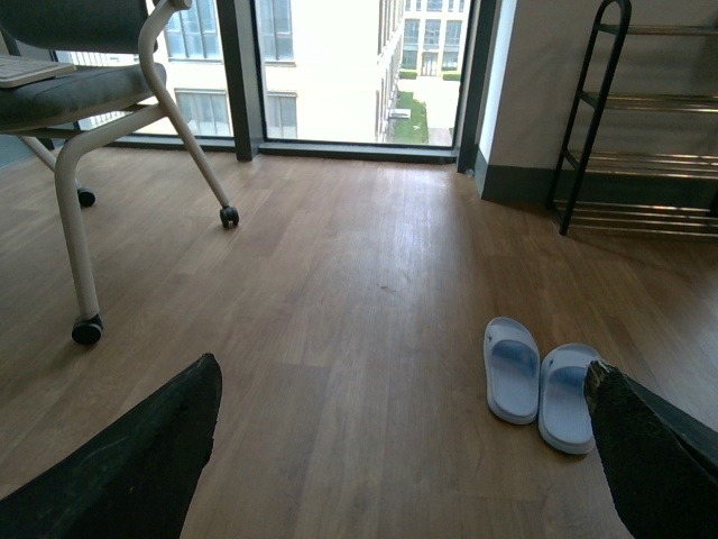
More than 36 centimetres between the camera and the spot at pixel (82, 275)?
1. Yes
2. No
1
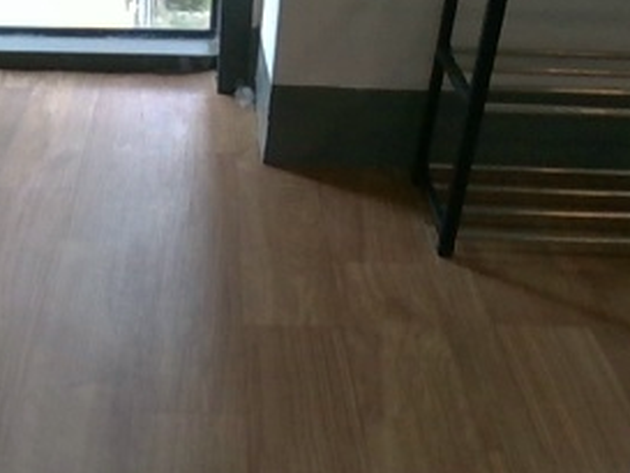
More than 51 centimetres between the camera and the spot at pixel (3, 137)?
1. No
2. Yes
2
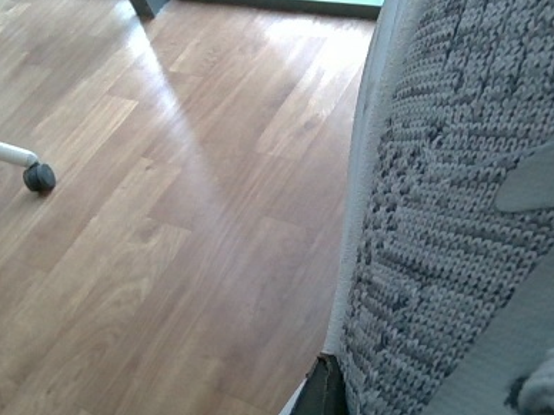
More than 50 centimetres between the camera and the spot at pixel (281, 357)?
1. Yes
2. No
1
